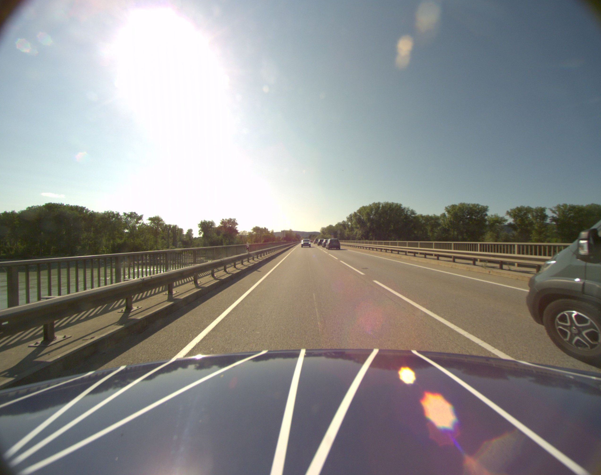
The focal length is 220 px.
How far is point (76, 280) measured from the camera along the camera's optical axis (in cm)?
456

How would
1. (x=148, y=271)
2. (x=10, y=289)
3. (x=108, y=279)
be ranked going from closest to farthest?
(x=10, y=289) → (x=108, y=279) → (x=148, y=271)

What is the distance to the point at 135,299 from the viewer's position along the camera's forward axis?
411 cm

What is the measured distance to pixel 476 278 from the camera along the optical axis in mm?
8091

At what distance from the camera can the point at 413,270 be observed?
10.5 metres

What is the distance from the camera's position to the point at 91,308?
131 inches

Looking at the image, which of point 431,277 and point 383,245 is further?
point 383,245

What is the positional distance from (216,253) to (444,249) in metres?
13.7

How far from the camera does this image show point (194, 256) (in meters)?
9.08

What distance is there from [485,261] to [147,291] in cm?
1144

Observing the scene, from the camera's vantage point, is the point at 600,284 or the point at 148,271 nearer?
the point at 600,284

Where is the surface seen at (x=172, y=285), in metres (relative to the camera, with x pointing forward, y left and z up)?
(5.27, 3.10, -1.16)

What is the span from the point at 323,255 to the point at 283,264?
8.17m

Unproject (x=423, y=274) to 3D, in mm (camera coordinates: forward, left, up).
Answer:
(9202, -5363, -1619)

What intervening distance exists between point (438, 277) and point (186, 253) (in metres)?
9.94

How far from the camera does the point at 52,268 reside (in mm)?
3995

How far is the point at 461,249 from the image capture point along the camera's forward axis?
469 inches

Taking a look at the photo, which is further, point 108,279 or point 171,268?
point 171,268

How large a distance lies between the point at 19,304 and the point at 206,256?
6.67 m

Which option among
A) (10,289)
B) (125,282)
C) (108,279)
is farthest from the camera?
(125,282)

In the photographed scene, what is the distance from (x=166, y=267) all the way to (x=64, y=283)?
3.04 metres

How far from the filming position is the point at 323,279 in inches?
349

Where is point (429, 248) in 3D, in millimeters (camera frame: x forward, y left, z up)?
(14998, -9138, -781)
